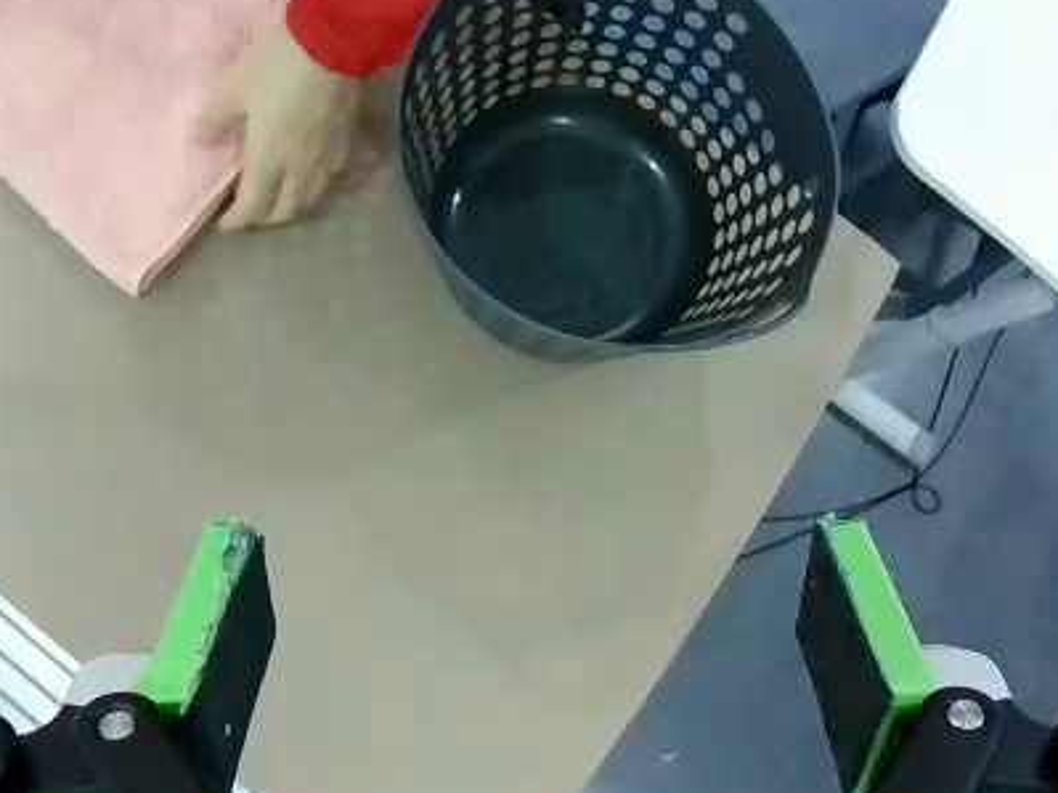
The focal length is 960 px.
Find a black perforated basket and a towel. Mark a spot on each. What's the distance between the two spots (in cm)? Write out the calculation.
Black perforated basket: at (619, 147), depth ≈ 70.4 cm
Towel: at (70, 14), depth ≈ 66.8 cm
Difference across the image ≈ 43.5 cm
Depth difference = 70.4 - 66.8 = 3.6 cm
Distance = √(difference across the image² + depth difference²) = √(43.5² + 3.6²) = 43.6 cm
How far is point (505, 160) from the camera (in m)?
0.699
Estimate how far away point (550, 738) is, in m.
0.618
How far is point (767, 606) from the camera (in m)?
1.591
